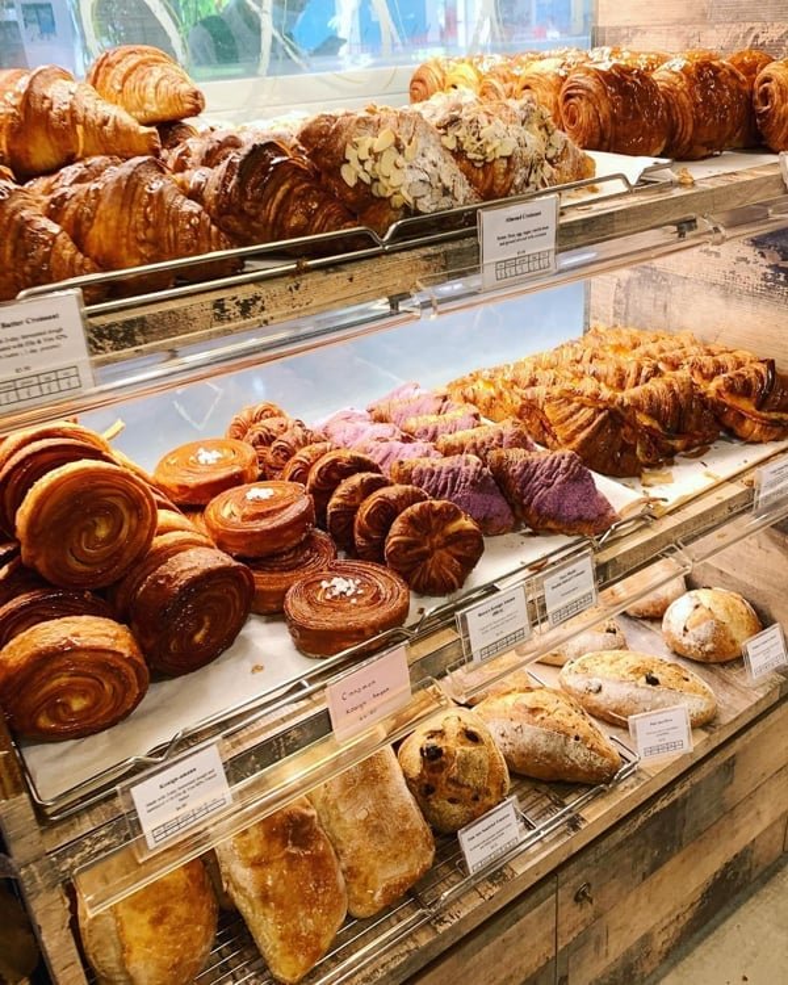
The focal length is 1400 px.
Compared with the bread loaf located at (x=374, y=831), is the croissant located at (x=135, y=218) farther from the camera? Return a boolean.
false
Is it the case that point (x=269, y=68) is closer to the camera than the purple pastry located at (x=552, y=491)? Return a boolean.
false
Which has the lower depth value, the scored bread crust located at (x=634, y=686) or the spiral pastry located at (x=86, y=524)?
the spiral pastry
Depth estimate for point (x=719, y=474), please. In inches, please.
56.9 inches
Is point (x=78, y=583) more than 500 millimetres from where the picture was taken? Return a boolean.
true
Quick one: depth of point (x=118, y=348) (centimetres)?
100.2 centimetres
